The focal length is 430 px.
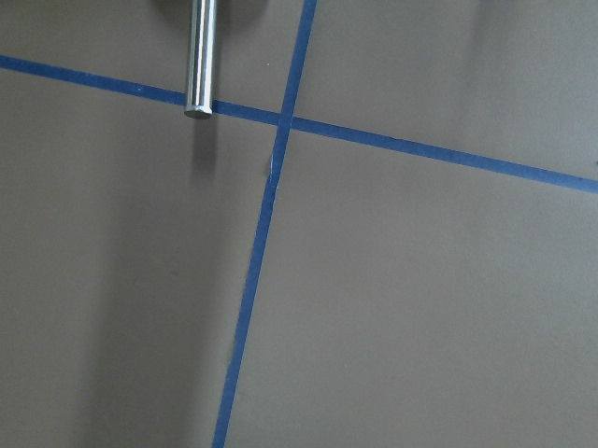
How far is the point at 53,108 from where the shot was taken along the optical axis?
34.1cm

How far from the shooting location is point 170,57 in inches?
13.44

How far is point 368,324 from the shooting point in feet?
1.16

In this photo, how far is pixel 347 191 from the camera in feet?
1.14

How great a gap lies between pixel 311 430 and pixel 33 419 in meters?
0.23

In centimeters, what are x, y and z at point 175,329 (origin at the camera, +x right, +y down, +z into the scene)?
(-10.1, 8.6, 34.9)

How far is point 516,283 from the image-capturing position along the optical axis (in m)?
0.35

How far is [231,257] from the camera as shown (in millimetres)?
348

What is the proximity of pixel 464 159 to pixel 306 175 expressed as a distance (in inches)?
5.07

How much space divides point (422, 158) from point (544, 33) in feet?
0.46

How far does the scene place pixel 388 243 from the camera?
1.152 ft

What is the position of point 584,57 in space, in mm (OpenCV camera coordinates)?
(231, -135, 350)

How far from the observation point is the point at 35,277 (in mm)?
345

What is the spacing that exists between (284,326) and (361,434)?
0.362 feet

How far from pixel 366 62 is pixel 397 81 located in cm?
2.9

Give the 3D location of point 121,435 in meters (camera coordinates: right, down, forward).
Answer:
(-0.145, 0.174, 0.352)

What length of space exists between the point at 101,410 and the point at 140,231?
150 millimetres

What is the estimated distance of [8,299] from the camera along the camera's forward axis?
34.5 cm
